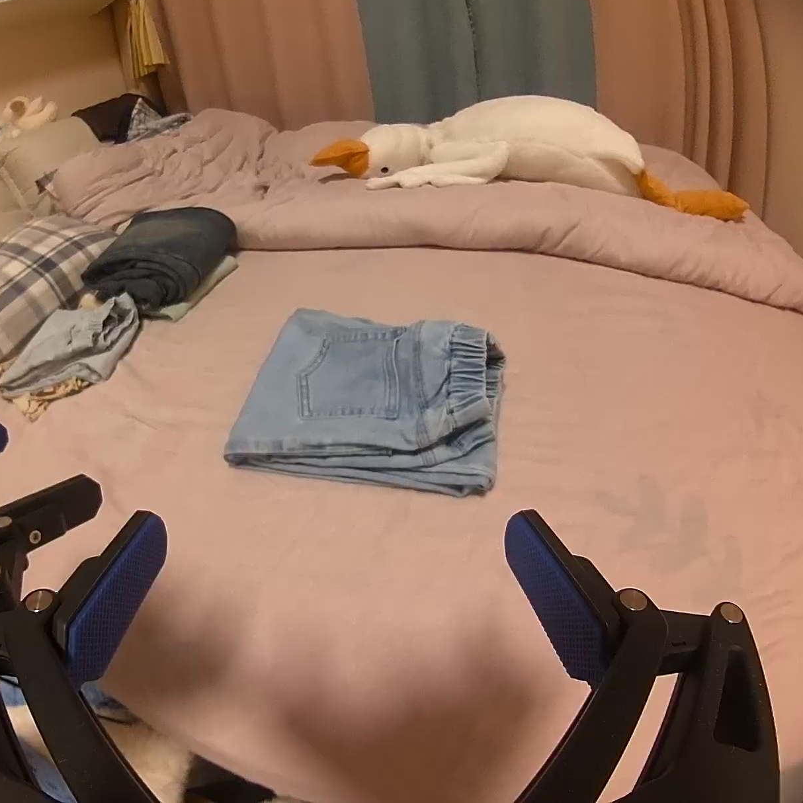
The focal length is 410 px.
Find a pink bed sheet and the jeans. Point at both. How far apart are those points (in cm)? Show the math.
Pink bed sheet: pixel (342, 643), depth: about 21.5 cm
Jeans: pixel (364, 401), depth: about 34.6 cm
Offset across the image: about 14.6 cm
Depth offset = 34.6 - 21.5 = 13.1 cm
Total distance = sqrt(offset across the image^2 + depth offset^2) = sqrt(14.6^2 + 13.1^2) = 19.6 cm
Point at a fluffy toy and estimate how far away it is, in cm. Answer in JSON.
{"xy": [533, 138], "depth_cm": 58.2}
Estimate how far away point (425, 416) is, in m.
0.32
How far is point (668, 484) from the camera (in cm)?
24.3
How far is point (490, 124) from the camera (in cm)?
62.6
